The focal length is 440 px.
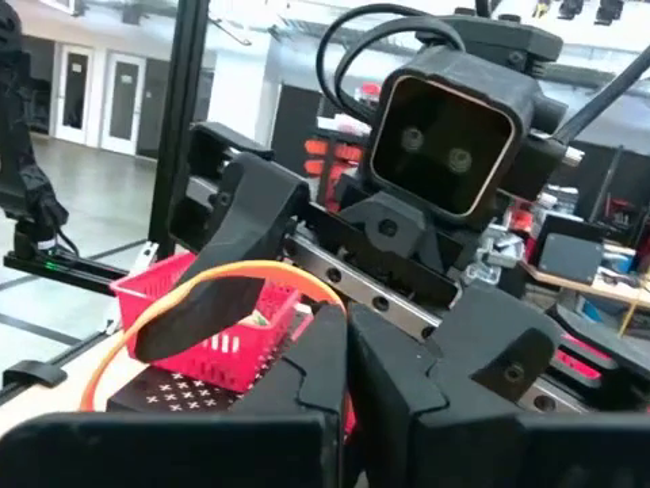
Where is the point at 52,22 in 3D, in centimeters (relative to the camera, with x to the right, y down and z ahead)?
(-296.0, -240.3, 450.9)

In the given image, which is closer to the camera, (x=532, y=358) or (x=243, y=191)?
(x=532, y=358)

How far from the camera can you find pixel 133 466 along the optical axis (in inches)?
1.34

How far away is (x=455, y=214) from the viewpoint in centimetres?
16.4

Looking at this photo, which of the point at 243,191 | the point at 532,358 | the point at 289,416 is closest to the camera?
the point at 289,416

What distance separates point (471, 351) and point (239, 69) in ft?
16.104

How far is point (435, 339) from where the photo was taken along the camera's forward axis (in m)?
0.137

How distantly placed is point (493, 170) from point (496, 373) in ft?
0.223

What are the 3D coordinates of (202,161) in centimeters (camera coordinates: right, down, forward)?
(-4.5, -3.0, 15.7)

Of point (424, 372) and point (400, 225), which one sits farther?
point (400, 225)

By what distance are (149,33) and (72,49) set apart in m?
0.878

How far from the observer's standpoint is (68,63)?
4.650m

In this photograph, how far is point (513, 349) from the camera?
0.443ft

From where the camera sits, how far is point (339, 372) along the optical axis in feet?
0.227

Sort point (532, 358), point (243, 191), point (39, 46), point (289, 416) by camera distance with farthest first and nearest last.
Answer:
1. point (39, 46)
2. point (243, 191)
3. point (532, 358)
4. point (289, 416)

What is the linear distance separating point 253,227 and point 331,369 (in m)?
0.096

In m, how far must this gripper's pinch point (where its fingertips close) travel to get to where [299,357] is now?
0.036

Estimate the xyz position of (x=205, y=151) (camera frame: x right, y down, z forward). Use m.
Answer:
(-0.044, -0.034, 0.157)

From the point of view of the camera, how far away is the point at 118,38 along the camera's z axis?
4.629m

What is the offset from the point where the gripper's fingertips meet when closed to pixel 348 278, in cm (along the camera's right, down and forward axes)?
(0.4, -0.6, 5.1)

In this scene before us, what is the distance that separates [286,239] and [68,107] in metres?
5.660

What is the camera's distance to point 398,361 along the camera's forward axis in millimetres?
73

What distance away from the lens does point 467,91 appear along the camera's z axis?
14.3 centimetres

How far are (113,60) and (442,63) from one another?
216.88 inches

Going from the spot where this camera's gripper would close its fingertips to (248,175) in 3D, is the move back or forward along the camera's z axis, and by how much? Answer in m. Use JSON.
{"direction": "forward", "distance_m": 0.049}

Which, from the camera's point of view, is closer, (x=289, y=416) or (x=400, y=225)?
(x=289, y=416)

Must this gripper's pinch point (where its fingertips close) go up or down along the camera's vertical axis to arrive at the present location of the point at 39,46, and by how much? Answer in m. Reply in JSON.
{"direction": "up", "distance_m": 2.193}
